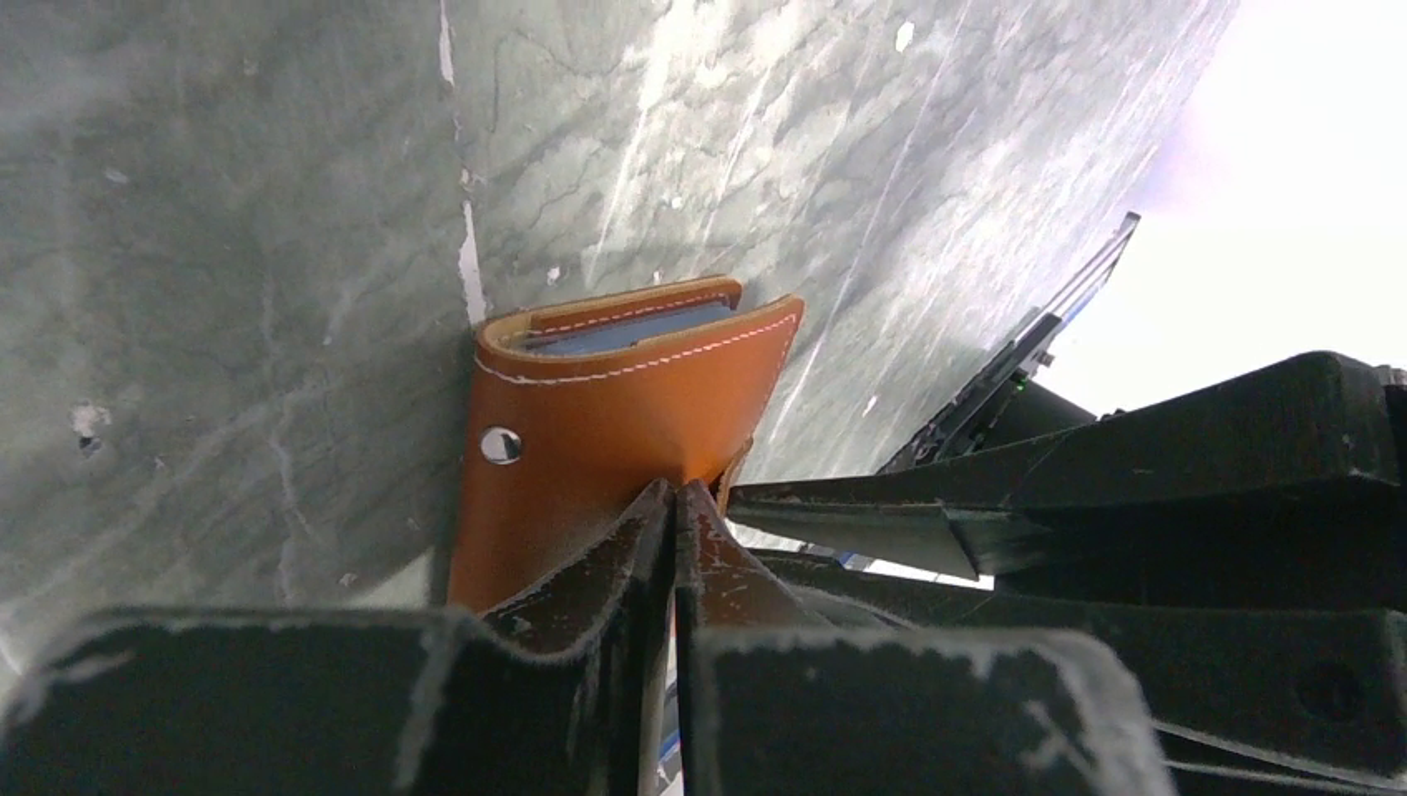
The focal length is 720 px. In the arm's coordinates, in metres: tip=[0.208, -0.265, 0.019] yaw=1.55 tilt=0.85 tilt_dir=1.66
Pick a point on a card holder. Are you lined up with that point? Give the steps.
Card holder: pixel (598, 422)
Where the gripper would land if it went straight down: (610, 440)
Offset right in the picture ≈ -0.017 m
Offset up in the picture ≈ 0.033 m
Picture right, in the arm's axes = (cos(yaw), sin(yaw)) = (cos(1.55), sin(1.55)) = (0.021, 1.000)
Picture up, in the arm's axes = (-sin(yaw), cos(yaw)) = (-1.000, 0.021)
Move = offset right · picture right + offset up · picture up = -0.017 · (0.021, 1.000) + 0.033 · (-1.000, 0.021) = (-0.033, -0.016) m
New position = tip + move = (0.208, -0.265) + (-0.033, -0.016) = (0.175, -0.281) m
Distance to move = √((-0.033)² + (-0.016)²) = 0.037 m
Lined up (within 0.02 m)? 0.037 ≥ 0.02, so no
